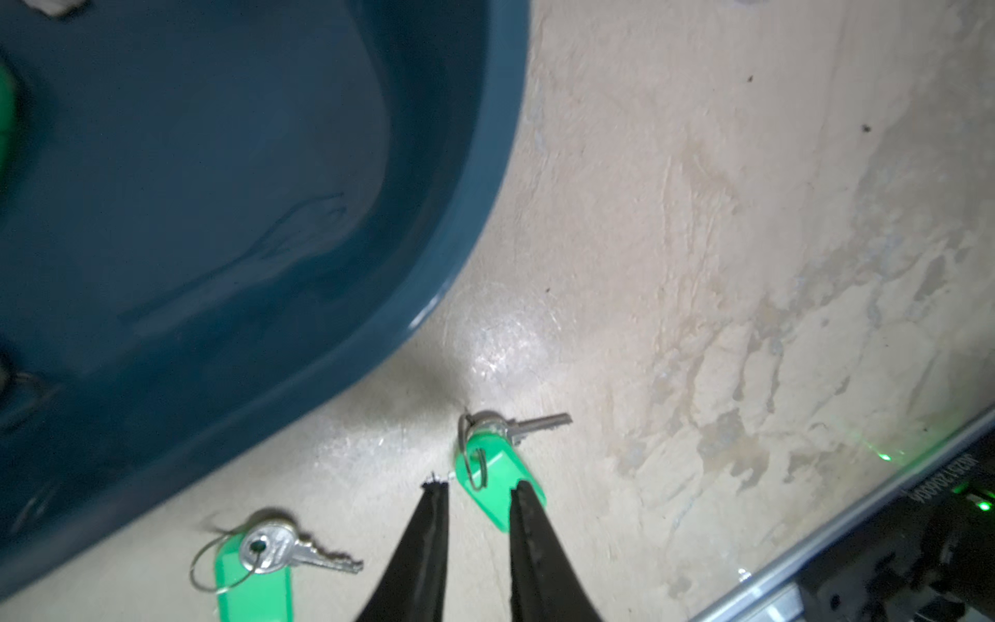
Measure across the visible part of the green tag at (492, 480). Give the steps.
Real span ≈ 2.1 cm
Edge pixels: (471, 496), (521, 461)
Span in pixels = √((521 − 471)² + (496 − 461)²) = 61 px
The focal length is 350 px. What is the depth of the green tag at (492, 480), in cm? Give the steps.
Distance from the camera = focal length × real span ÷ span in pixels = 350 × 2.1 ÷ 61 = 12.0 cm
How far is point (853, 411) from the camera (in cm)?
16.9
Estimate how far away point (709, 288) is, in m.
0.133
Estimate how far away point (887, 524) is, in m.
0.189
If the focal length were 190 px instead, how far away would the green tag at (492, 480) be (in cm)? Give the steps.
Distance from the camera = focal length × real span ÷ span in pixels = 190 × 2.1 ÷ 61 = 6.5 cm
